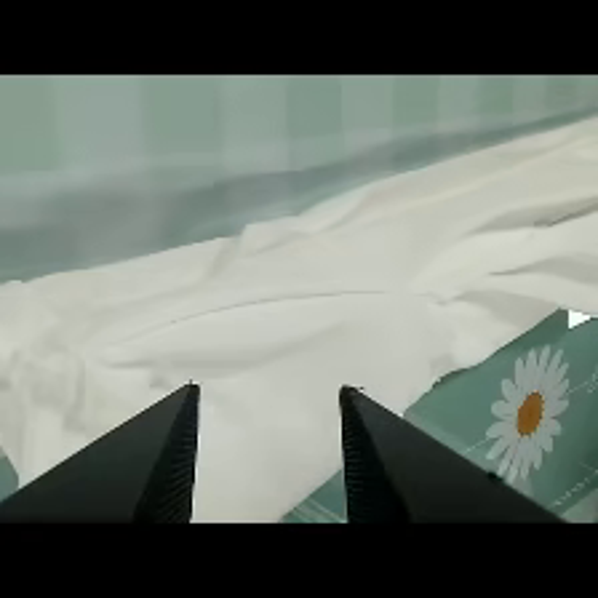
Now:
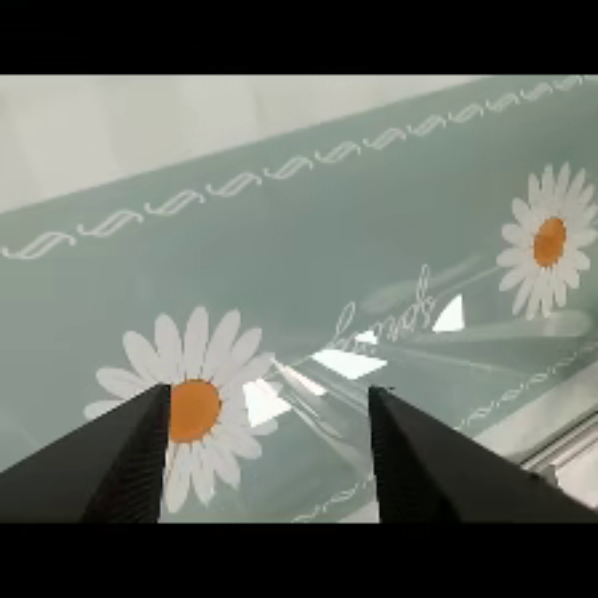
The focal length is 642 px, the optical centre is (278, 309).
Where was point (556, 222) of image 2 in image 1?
[537, 396]
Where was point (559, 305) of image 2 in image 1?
[536, 469]
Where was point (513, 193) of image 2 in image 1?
[504, 374]
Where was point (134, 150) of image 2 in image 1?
[194, 365]
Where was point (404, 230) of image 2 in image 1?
[413, 415]
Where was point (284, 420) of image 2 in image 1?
out of view
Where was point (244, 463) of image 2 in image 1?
out of view
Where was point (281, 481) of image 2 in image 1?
out of view
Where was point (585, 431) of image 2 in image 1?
out of view
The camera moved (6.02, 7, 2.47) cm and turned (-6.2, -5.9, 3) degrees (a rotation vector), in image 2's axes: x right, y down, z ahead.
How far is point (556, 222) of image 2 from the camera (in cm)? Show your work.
Match in image 1: (537, 396)
Lens distortion: small
Corrected for the turn = (537, 396) rotated by (6.2, 5.9, -3) degrees = (618, 313)
Shift in y = 313 - 222 = 91 px
Pixels from centre = 313 - 309 = 4 px
Depth = (focal length * move down - pixels from centre * move ahead) / shift = (642 * 7 - 4 * 2.47) / 91 = (4494 - 9.88) / 91 = 4484.12 / 91 = 49.3 cm
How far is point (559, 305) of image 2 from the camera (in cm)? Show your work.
Match in image 1: (536, 469)
Lens distortion: small
Corrected for the turn = (536, 469) rotated by (6.2, 5.9, -3) degrees = (617, 387)
Shift in y = 387 - 305 = 82 px
Pixels from centre = 387 - 309 = 78 px
Depth = (focal length * move down - pixels from centre * move ahead) / shift = (642 * 7 - 78 * 2.47) / 82 = (4494 - 192.66) / 82 = 4301.34 / 82 = 52.5 cm
